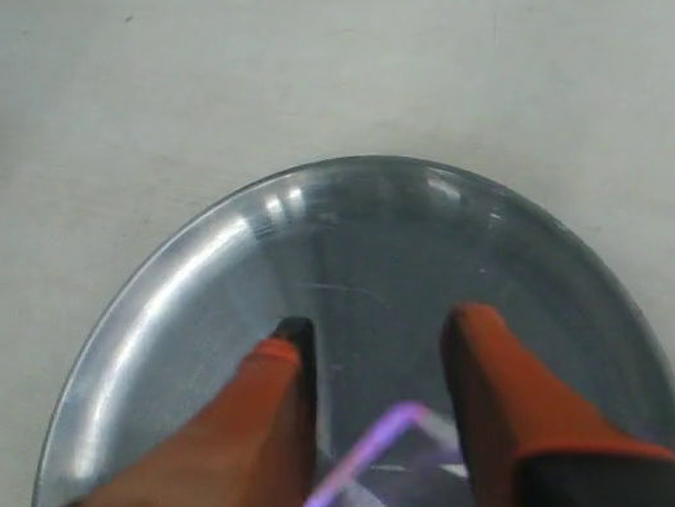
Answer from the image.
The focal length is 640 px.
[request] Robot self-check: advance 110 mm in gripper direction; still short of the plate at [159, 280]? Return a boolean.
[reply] true
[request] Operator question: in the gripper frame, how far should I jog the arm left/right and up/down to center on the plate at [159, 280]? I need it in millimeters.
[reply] 102 mm left, 73 mm down
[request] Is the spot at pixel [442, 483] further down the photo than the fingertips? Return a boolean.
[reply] true
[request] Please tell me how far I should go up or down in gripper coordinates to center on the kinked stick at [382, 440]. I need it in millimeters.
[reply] 116 mm down
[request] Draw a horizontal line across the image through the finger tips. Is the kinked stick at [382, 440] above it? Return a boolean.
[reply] false
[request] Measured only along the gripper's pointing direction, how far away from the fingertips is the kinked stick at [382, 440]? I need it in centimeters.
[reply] roughly 10.6 cm
